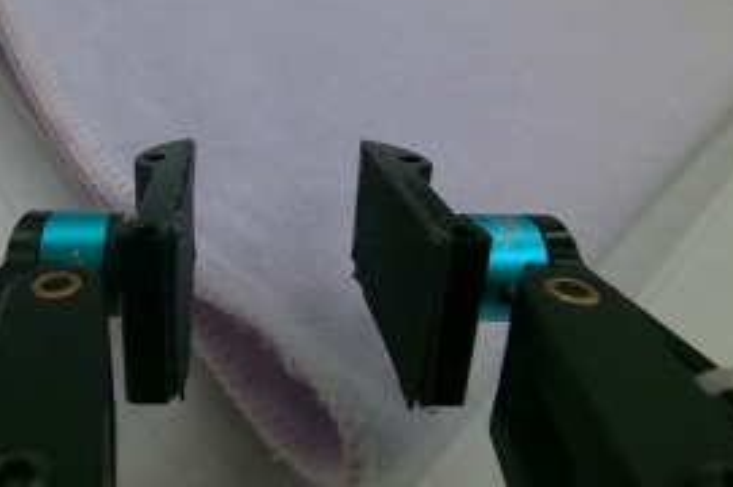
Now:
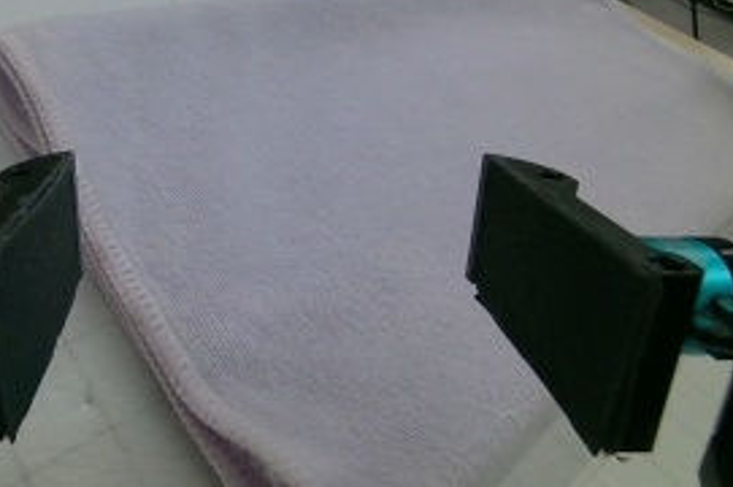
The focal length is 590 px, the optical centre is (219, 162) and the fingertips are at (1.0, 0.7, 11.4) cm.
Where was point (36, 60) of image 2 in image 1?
out of view
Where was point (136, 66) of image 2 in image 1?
out of view
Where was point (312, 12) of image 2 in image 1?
out of view
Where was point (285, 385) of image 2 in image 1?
[278, 271]
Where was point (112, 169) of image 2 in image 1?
[74, 44]
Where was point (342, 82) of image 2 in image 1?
out of view
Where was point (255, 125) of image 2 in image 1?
out of view
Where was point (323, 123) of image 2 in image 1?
out of view
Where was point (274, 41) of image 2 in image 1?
out of view
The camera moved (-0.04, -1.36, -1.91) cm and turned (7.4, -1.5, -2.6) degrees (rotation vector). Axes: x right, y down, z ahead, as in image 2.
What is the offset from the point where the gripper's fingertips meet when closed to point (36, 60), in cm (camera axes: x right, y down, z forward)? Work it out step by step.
Same point in image 1: out of view, so can't triangulate
Depth ≈ 18.1 cm
Right of the camera = (x - centre x) · depth / focal length = (36 - 219) · 18.1 / 590 = -5.6 cm
Down from the camera = (y - centre y) · depth / focal length = (60 - 162) · 18.1 / 590 = -3.1 cm
Offset = (right, down, depth) - fingertips = (-5.6, -3.1, 18.1) - (1.0, 0.7, 11.4) = (-6.6, -3.8, 6.7) cm
Between the fingers? no
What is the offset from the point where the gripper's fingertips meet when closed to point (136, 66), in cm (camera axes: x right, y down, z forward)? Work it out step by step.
Same point in image 1: out of view, so can't triangulate
Depth ≈ 20.1 cm
Right of the camera = (x - centre x) · depth / focal length = (136 - 219) · 20.1 / 590 = -2.8 cm
Down from the camera = (y - centre y) · depth / focal length = (66 - 162) · 20.1 / 590 = -3.3 cm
Offset = (right, down, depth) - fingertips = (-2.8, -3.3, 20.1) - (1.0, 0.7, 11.4) = (-3.8, -4.0, 8.7) cm
Between the fingers? no
